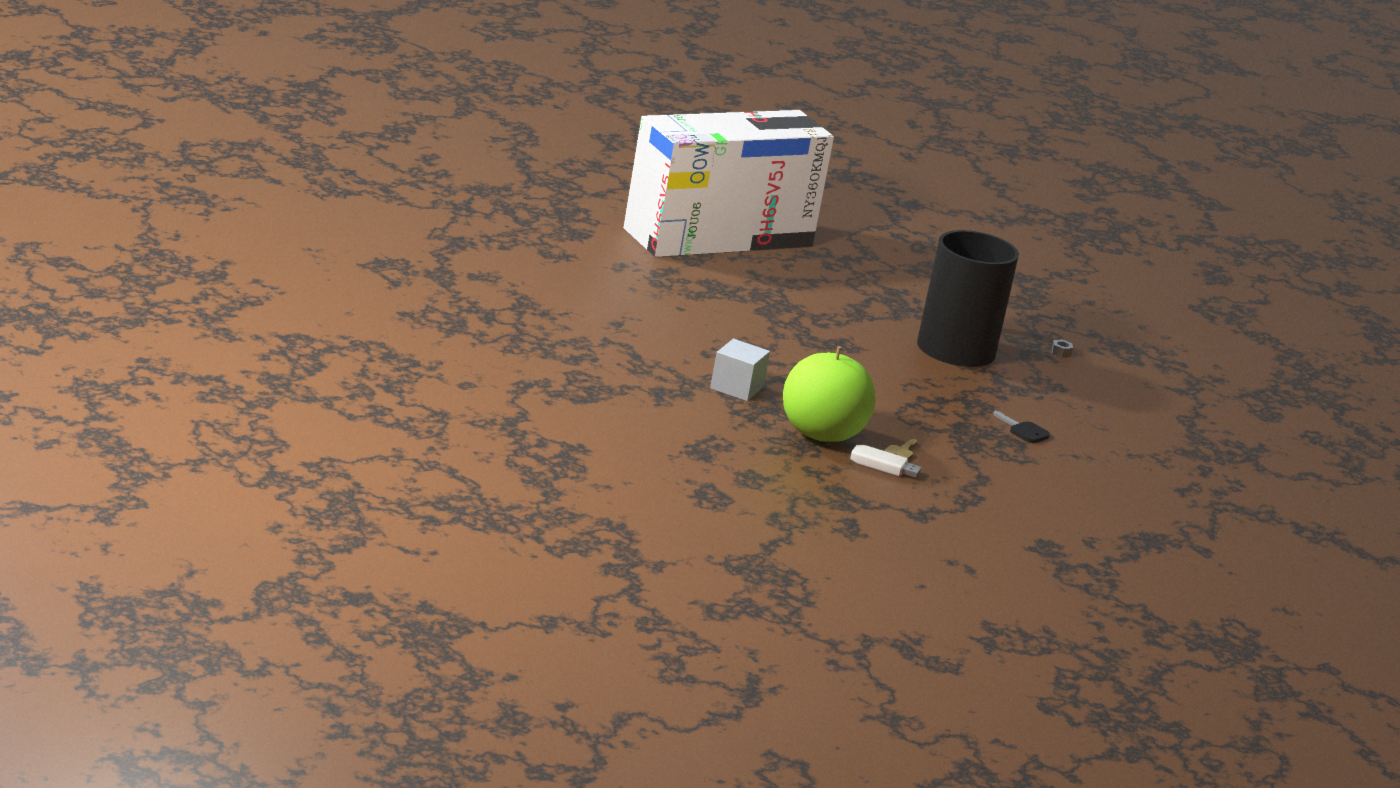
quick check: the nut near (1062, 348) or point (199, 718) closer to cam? point (199, 718)
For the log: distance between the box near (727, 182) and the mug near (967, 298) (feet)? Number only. 0.8
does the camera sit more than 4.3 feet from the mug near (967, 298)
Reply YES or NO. YES
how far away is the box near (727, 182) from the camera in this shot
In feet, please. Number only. 8.0
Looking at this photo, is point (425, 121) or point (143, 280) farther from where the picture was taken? point (425, 121)
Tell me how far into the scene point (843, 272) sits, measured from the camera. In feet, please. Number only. 8.2
